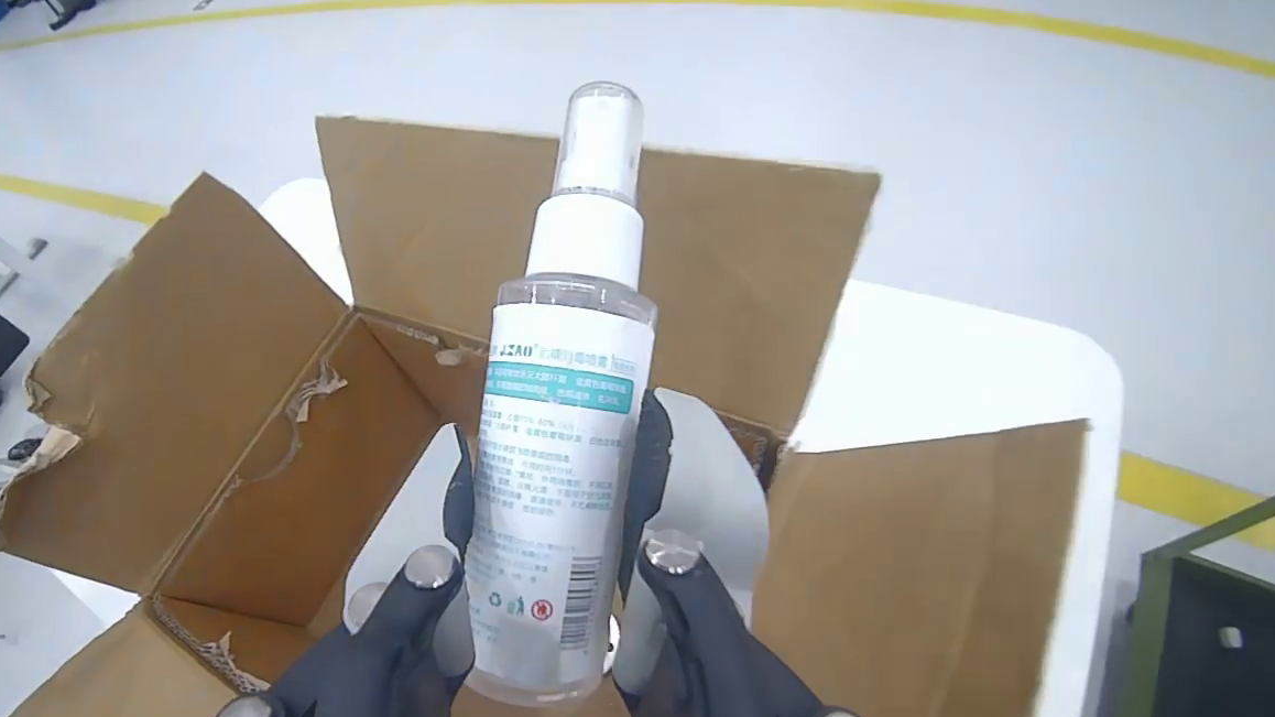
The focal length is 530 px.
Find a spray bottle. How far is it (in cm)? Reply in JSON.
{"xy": [574, 330], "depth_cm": 11.2}
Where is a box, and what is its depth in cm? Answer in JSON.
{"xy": [247, 420], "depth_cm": 33.6}
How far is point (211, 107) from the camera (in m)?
2.20
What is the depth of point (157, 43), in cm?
270.5
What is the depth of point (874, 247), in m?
1.21
